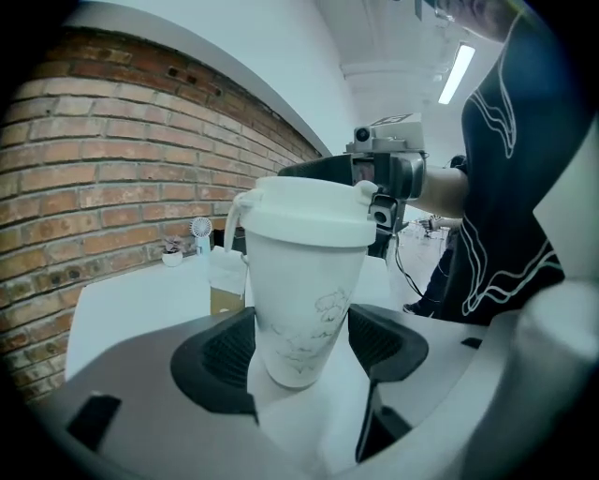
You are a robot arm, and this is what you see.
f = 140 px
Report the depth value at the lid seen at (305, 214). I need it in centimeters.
4.9 centimeters.
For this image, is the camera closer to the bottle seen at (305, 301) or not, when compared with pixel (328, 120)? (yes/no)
Yes.
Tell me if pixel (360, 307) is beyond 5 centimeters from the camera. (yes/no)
Yes.
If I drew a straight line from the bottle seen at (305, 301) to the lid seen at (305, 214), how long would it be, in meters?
0.038 meters.
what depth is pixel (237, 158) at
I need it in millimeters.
518 millimeters.
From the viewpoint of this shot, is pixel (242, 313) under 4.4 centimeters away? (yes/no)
No.
